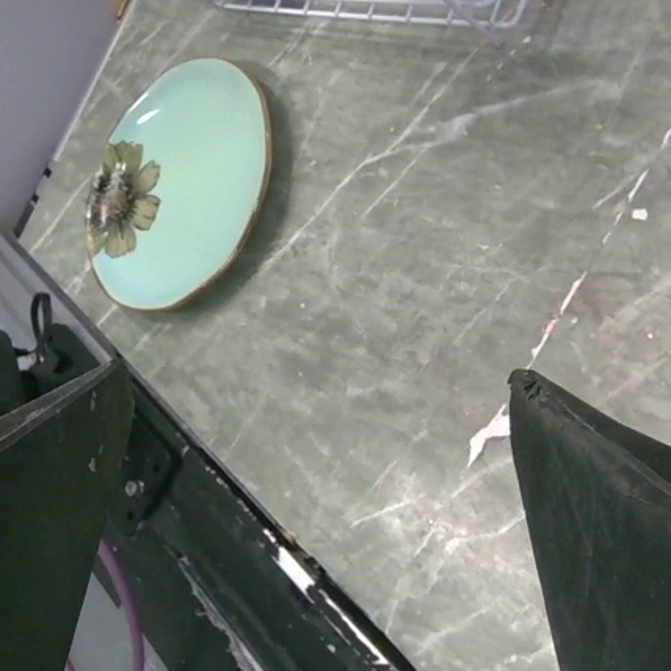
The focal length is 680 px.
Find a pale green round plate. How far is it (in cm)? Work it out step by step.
Pixel: (179, 181)
Edges: (124, 306), (233, 65)
Span in the image = sqrt((233 - 124)^2 + (306 - 65)^2) = 265 px
Actual span: about 19.7 cm
Depth = focal length * actual span / span in the image = 680 * 19.7 / 265 = 50.6 cm
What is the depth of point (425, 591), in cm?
35.4
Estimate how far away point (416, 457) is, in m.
0.374
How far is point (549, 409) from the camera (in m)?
0.118
